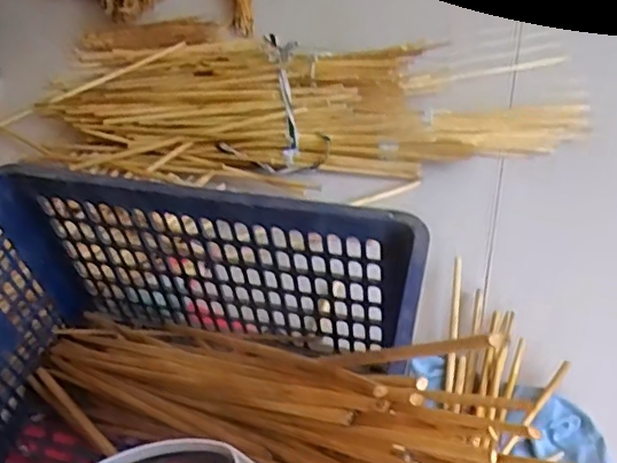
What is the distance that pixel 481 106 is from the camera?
46.14 inches

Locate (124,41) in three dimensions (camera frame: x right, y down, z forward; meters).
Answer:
(-0.380, -0.392, 1.362)

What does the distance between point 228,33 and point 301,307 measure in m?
0.835

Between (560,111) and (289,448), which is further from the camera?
(560,111)

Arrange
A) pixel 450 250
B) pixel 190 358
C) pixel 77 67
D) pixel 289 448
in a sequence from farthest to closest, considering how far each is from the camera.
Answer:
pixel 77 67 → pixel 450 250 → pixel 190 358 → pixel 289 448

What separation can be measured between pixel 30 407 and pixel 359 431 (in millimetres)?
595

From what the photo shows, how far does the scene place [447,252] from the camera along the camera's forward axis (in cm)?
95.8

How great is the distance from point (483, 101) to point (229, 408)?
0.829m

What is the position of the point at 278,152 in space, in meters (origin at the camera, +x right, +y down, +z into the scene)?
(-0.050, -0.129, 1.087)

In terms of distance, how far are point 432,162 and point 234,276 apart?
0.444 m

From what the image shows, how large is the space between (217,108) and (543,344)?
0.638m

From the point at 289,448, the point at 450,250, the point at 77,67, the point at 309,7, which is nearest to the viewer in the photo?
the point at 289,448

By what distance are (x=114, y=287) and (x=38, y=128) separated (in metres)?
0.540

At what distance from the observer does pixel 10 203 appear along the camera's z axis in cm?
75.0

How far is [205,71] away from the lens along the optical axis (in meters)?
1.252

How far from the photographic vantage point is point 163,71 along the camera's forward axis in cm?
127.3

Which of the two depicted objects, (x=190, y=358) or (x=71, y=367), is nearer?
(x=190, y=358)

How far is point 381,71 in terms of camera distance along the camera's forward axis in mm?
1108

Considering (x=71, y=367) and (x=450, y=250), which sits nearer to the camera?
(x=71, y=367)

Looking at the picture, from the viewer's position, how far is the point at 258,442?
1.646 feet

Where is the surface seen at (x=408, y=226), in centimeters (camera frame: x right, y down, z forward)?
(9.4, -0.5, 61.8)

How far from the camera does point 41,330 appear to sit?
2.813 feet

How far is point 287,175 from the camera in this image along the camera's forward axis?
1.073 metres
